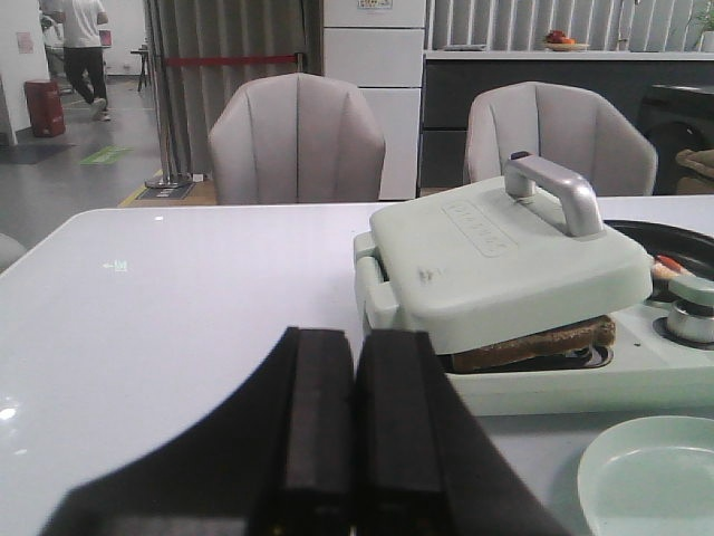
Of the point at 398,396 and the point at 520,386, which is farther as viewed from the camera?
the point at 520,386

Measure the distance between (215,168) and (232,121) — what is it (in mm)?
141

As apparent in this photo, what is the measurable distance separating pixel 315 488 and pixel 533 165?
0.408 meters

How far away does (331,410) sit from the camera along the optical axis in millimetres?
88

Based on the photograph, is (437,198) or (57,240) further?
(57,240)

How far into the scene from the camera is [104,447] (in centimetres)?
37.9

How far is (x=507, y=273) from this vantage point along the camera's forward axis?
1.222ft

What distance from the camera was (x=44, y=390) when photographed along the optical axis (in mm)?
439

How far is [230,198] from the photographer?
1.535m

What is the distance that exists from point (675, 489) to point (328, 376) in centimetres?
33.9

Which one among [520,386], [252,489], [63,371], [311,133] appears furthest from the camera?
[311,133]

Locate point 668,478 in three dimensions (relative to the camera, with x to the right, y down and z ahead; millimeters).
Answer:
(196, 148, 347)

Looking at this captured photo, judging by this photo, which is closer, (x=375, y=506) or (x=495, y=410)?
(x=375, y=506)

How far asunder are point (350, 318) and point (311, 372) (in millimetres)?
461

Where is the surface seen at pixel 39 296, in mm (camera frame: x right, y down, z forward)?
(-345, 58, 598)

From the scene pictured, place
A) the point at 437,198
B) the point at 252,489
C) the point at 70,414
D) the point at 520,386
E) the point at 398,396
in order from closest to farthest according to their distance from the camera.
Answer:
the point at 252,489
the point at 398,396
the point at 520,386
the point at 70,414
the point at 437,198

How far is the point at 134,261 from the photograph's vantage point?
69.3cm

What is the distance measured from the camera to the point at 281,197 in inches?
64.47

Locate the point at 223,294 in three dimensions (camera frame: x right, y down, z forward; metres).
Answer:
(-0.149, 0.057, 0.607)

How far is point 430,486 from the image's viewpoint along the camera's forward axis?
70 millimetres

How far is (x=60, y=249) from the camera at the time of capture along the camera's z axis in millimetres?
726

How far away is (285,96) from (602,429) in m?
1.379

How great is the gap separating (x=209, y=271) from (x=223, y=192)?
0.899 meters
